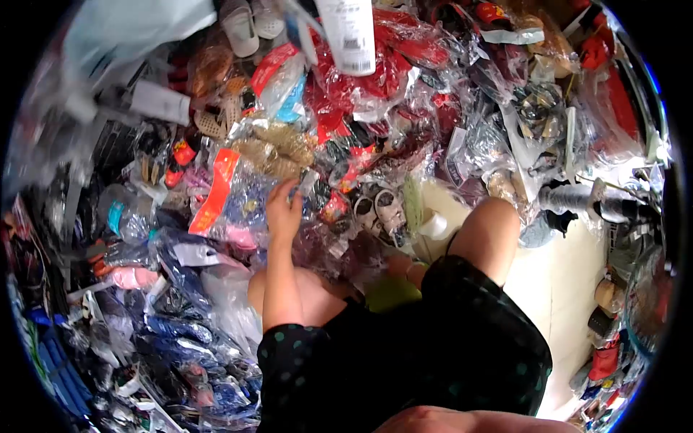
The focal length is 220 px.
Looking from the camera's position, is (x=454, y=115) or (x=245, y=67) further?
(x=454, y=115)

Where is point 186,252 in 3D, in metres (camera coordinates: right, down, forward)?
(-0.430, 0.094, 0.505)

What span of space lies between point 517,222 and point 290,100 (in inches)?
24.53

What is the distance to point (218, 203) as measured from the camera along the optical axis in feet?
1.565

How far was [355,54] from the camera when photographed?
0.149 metres

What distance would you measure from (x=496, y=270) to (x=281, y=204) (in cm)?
46.9

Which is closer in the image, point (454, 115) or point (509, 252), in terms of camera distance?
point (509, 252)

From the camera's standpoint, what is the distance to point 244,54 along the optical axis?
0.373 m

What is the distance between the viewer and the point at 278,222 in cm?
41.0

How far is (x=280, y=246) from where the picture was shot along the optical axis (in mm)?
408

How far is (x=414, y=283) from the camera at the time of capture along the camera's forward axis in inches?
19.41

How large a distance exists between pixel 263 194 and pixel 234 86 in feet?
1.040

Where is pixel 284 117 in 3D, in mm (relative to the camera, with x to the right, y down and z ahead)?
(-155, -279, 557)

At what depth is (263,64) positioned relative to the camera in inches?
15.42

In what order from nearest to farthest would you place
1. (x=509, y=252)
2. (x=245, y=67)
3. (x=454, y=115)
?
(x=509, y=252)
(x=245, y=67)
(x=454, y=115)

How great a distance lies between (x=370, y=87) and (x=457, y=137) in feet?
0.978

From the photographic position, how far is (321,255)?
2.269 feet

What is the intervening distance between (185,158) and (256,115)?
276 millimetres

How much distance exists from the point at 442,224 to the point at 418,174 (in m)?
0.214

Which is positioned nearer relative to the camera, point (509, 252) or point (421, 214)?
point (509, 252)

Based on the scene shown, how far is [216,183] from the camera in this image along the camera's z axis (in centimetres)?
46.4

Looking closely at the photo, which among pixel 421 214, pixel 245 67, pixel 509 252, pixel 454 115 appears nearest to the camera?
pixel 509 252

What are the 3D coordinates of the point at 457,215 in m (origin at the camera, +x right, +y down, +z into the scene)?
(0.451, -0.011, 0.765)
